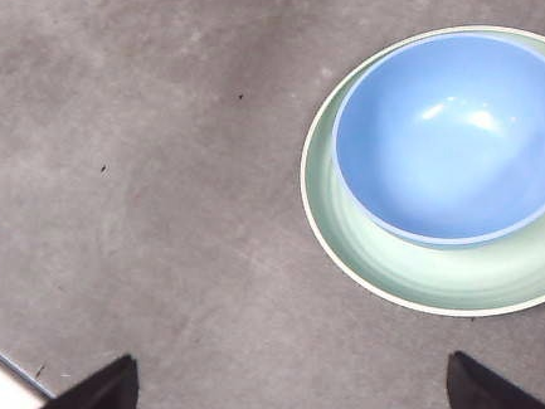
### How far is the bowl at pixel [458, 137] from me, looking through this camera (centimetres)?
Approx. 38.0 cm.

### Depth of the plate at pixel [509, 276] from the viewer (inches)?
Approx. 12.9 in.

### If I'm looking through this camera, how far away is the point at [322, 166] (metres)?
Approx. 0.388 m.

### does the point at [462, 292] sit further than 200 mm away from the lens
Yes.

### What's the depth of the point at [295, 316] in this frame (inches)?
Approx. 14.1 in.

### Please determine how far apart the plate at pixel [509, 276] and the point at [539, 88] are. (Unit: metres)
Approx. 0.113 m.

